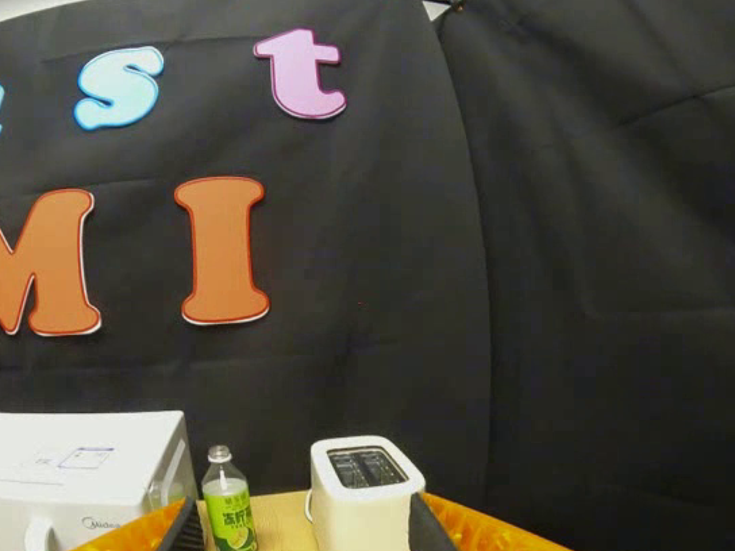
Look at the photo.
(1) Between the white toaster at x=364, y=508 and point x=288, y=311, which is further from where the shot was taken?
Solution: Point x=288, y=311.
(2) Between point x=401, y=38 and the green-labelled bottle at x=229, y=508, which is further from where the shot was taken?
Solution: Point x=401, y=38.
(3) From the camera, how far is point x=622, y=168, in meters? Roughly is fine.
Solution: Roughly 0.66 m.
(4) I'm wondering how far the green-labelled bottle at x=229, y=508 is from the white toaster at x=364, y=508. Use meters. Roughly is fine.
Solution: Roughly 0.18 m.
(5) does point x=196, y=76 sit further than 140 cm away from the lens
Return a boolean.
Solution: False
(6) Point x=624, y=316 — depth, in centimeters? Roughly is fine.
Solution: Roughly 66 cm.
